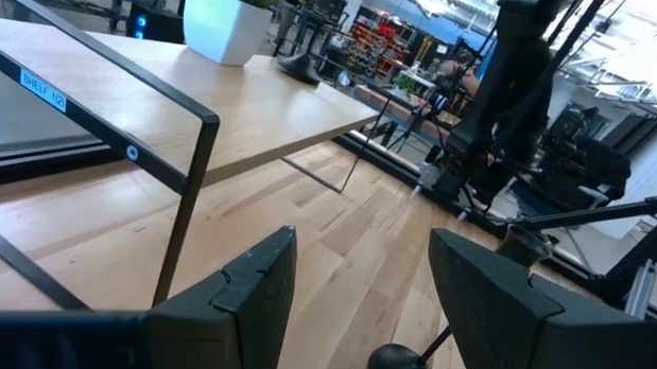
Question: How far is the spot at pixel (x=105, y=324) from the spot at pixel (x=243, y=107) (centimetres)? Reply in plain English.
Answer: The distance of the spot at pixel (x=105, y=324) from the spot at pixel (x=243, y=107) is about 27.1 centimetres.

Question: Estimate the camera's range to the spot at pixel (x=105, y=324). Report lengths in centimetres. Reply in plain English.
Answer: The camera is separated from the spot at pixel (x=105, y=324) by 3.5 centimetres.

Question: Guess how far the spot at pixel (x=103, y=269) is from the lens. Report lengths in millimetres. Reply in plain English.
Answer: The depth of the spot at pixel (x=103, y=269) is 278 millimetres.

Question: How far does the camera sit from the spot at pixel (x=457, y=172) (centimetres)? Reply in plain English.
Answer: The spot at pixel (x=457, y=172) appears at a camera distance of 73.5 centimetres.

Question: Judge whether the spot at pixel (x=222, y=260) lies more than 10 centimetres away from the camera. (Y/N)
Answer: Y.

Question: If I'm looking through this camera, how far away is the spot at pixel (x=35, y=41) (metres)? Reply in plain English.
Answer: The estimated depth of the spot at pixel (x=35, y=41) from the camera is 0.227 metres.

